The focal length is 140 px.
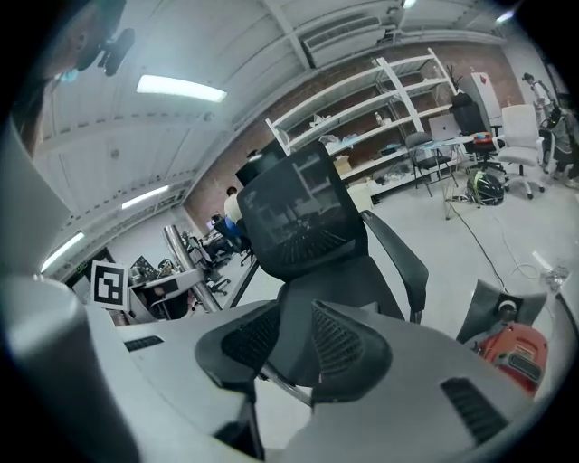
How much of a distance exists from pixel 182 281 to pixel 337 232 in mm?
506

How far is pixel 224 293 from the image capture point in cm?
203.9

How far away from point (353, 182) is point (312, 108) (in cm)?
161.7

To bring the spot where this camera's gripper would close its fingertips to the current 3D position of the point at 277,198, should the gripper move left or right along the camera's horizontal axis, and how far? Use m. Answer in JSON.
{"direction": "left", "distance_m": 0.064}

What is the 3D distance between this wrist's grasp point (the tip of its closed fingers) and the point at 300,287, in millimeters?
560

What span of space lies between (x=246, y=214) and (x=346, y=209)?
460 mm

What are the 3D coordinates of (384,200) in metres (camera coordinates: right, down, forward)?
(1.505, -0.567, 1.980)

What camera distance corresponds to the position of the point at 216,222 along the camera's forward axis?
2251 mm

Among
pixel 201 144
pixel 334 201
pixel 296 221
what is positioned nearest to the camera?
pixel 334 201

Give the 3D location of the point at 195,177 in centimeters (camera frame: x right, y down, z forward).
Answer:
(-306.9, -180.5, 362.8)

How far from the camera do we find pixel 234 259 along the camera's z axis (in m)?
3.543

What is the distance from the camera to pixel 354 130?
2.117 metres

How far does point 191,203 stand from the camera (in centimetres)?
430.6

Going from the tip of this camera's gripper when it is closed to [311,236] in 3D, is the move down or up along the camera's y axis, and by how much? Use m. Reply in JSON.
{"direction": "up", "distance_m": 0.046}

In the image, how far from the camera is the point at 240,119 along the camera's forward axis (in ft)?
8.252

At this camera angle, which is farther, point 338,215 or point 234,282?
point 234,282

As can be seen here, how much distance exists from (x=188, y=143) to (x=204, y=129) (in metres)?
0.503

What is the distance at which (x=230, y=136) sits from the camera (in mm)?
2762

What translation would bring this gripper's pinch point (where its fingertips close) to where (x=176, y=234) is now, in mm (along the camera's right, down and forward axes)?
(-224, -53, 119)

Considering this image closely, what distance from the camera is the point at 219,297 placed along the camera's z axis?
6.794 feet

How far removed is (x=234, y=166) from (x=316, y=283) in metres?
3.660

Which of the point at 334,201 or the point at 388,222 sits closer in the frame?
the point at 334,201

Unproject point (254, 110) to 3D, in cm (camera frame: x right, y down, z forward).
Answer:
(-84.2, -271.8, 234.6)

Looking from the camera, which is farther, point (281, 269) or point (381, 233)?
point (281, 269)

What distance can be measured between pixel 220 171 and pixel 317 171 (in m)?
3.880

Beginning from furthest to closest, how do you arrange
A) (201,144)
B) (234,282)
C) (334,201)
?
(201,144) → (234,282) → (334,201)

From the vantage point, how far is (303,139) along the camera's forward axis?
2060 millimetres
